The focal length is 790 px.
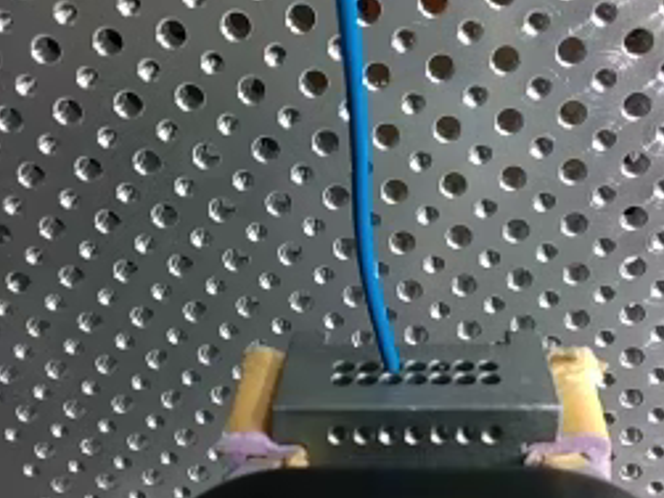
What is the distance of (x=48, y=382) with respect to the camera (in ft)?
1.060

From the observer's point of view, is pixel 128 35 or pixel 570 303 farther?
pixel 570 303

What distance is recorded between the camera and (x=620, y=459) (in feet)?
1.044

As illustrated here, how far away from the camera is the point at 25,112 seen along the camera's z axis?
267mm

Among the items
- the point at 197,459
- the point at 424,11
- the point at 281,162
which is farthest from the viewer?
the point at 197,459

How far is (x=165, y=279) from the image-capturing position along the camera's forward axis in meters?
0.293

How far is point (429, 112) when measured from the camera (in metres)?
0.252

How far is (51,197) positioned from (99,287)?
0.037 m

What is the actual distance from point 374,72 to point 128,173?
0.089 meters

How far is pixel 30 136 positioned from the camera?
0.271 m

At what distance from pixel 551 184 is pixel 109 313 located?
16.7 cm

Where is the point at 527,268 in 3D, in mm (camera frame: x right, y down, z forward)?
(69, 7, 277)

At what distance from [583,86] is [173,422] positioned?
20.4 centimetres

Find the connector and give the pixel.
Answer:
(414, 382)

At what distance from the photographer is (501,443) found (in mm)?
112

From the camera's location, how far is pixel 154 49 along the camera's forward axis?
0.826 ft

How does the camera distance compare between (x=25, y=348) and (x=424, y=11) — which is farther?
(x=25, y=348)

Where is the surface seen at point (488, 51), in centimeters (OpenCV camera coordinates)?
(4.8, -6.0, 24.1)
